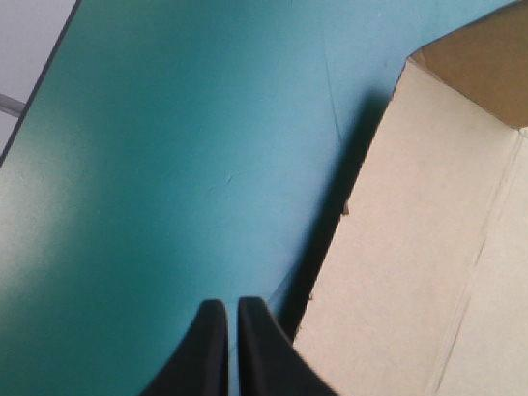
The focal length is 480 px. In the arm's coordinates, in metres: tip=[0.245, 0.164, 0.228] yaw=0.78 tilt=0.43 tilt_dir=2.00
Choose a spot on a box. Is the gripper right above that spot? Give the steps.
Box: at (421, 324)
Spot straight below the gripper: (188, 275)
Gap right in the image ~ 0.140 m
Gap up in the image ~ -0.035 m
Image right, in the arm's axes = (cos(yaw), sin(yaw)) = (cos(0.78), sin(0.78)) = (0.711, 0.703)
Image up, in the arm's axes = (-sin(yaw), cos(yaw)) = (-0.703, 0.711)
Move = gap right * image right + gap up * image up = 0.140 * (0.711, 0.703) + (-0.035) * (-0.703, 0.711) = (0.124, 0.074) m
New position = tip + move = (0.245, 0.164) + (0.124, 0.074) = (0.369, 0.238) m
Length of the move = sqrt(0.124**2 + 0.074**2) = 0.144 m
Lined up (within 0.02 m)? 0.144 >= 0.02, so no
